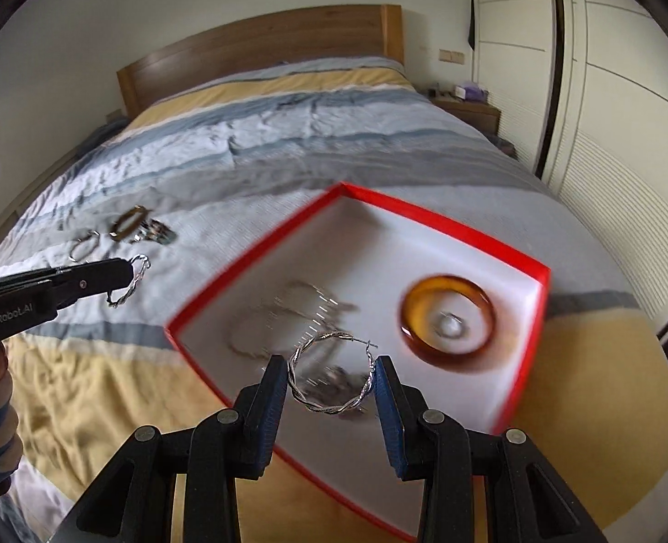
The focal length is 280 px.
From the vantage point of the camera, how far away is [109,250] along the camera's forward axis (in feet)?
1.030

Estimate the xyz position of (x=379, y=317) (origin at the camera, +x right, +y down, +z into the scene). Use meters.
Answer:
(0.033, 0.033, 0.201)

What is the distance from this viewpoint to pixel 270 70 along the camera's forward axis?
1155 millimetres

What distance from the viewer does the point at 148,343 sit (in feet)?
0.645

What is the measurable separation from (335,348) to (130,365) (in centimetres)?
17.4

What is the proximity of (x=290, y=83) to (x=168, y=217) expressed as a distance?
1.081 m

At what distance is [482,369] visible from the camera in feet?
0.535

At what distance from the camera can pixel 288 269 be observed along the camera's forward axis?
0.238 metres

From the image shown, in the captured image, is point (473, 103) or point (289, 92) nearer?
point (289, 92)

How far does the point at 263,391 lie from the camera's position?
89mm

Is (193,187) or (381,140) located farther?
(381,140)

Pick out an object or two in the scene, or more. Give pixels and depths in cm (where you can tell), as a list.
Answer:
- twisted silver hoop earring (134, 279)
- red box (439, 229): 22.5 cm
- amber bangle (448, 330)
- wooden headboard (269, 44)

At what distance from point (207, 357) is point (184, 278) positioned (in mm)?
99

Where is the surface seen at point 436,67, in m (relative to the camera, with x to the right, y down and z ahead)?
(0.644, -1.308, 1.356)

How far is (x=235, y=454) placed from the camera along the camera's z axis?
0.060m

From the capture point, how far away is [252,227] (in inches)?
11.28

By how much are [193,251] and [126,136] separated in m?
1.383
